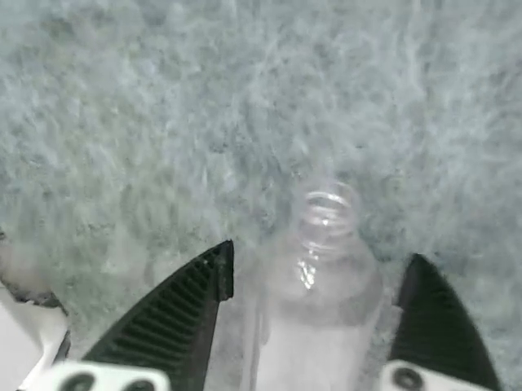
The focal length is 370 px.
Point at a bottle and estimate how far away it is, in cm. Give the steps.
Position in the image: (314, 300)
Endpoints: (252, 282), (381, 292)
Apparent span = √((381 - 252)² + (292 - 282)²) = 129 px
Physical span ≈ 4.8 cm
Distance = focal length · physical span / apparent span = 370 · 4.8 / 129 = 13.8 cm
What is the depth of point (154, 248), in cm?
15.5
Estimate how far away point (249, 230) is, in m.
0.141
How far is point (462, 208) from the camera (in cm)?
12.2
